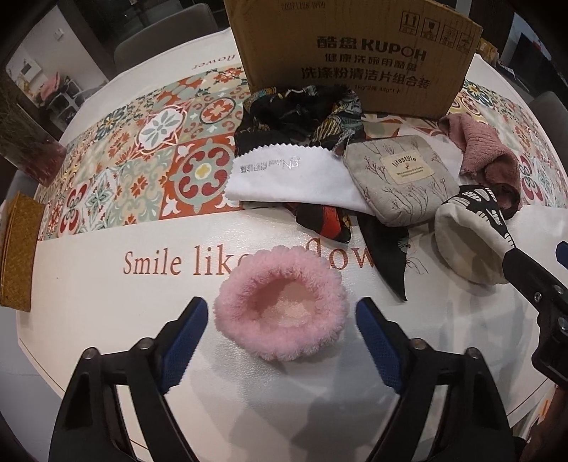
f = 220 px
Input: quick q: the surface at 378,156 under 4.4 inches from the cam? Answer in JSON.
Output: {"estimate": false}
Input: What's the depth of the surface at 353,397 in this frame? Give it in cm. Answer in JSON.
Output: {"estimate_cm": 13.1}
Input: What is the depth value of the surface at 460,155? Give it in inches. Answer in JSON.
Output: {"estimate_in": 6.9}
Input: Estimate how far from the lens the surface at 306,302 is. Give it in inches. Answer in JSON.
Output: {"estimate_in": 6.2}
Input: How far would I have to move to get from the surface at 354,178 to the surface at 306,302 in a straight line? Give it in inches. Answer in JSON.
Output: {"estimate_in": 3.9}
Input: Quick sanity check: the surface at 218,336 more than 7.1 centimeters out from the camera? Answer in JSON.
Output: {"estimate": true}
